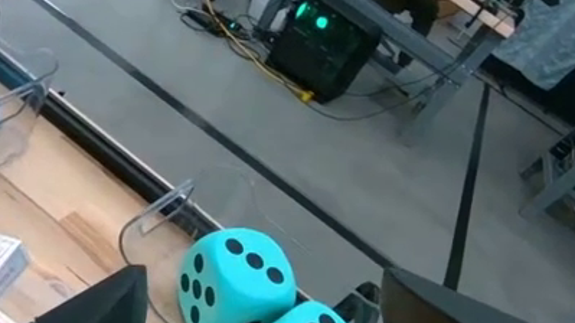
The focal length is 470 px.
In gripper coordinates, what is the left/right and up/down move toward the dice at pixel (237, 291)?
2 mm right, then 144 mm down

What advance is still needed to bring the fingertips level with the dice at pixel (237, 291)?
236 mm

